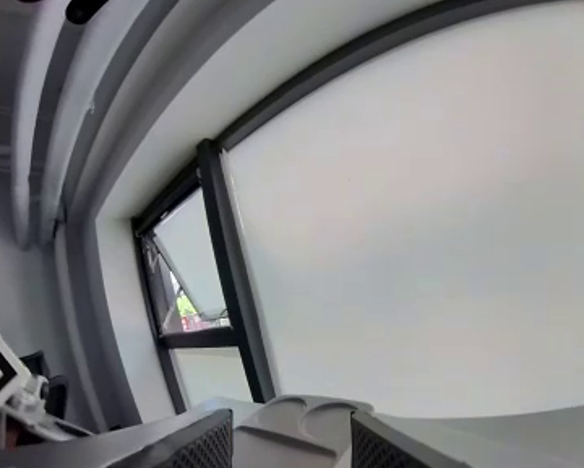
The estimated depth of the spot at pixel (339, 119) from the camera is 842 mm.
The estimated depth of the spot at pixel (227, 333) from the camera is 1038 mm.
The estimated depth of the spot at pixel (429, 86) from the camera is 680 mm.
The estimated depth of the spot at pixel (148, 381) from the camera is 1260 mm.
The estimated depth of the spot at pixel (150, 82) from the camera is 935 mm.
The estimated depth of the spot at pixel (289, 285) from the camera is 925 mm.
